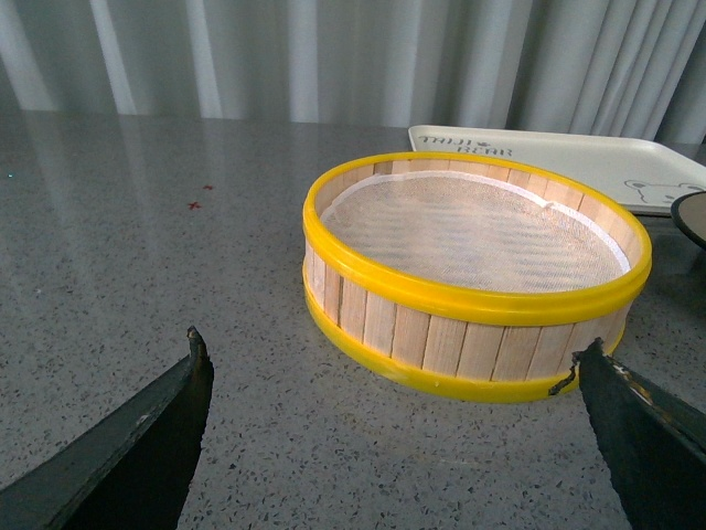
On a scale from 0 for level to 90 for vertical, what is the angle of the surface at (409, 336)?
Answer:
roughly 89 degrees
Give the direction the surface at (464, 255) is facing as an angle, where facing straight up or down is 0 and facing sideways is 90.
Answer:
roughly 1 degree
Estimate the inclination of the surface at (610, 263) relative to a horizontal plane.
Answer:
roughly 57 degrees
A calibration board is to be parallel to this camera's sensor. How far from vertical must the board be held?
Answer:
roughly 31 degrees
